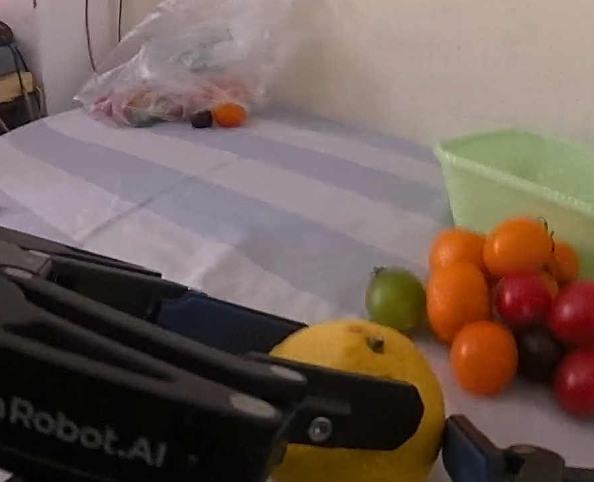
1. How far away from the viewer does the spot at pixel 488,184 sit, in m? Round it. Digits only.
0.25
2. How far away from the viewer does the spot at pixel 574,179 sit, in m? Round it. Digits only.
0.35
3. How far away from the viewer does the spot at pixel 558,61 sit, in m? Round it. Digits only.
0.37
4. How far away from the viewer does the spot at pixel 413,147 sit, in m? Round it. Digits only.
0.47
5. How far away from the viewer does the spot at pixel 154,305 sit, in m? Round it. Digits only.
0.15
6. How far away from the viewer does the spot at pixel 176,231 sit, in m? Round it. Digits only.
0.31
